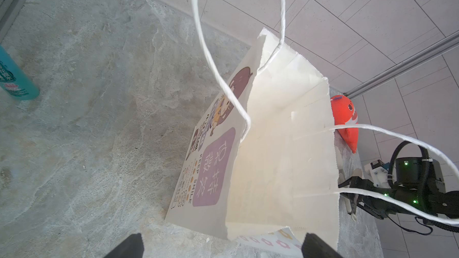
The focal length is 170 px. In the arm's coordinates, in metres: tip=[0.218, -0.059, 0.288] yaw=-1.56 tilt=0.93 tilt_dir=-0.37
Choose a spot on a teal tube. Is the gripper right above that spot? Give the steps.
Teal tube: at (29, 90)
Where the gripper would land: (155, 223)
Error right in the picture ~ -0.225 m
Error up in the picture ~ 0.191 m
Picture right, in the arm's axes = (cos(yaw), sin(yaw)) = (cos(-1.56), sin(-1.56)) = (0.011, -1.000)
Picture up, in the arm's axes = (-sin(yaw), cos(yaw)) = (1.000, 0.011)
Move = error right * picture right + error up * picture up = -0.225 * (0.011, -1.000) + 0.191 * (1.000, 0.011) = (0.189, 0.227) m
Goal = tip + move = (0.218, -0.059) + (0.189, 0.227) = (0.407, 0.168) m
Length of the move = sqrt(0.189**2 + 0.227**2) = 0.295 m
Lined up (within 0.02 m)? 0.295 >= 0.02, so no
